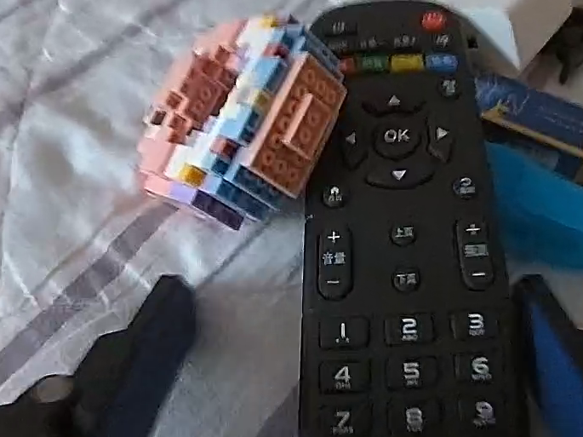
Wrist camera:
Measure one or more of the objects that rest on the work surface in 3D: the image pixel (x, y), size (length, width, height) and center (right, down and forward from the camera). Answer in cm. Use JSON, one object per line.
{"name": "colorful building block toy", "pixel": [237, 127], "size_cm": [4.6, 4.1, 3.9], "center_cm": [-1.4, -1.9, 12.1]}

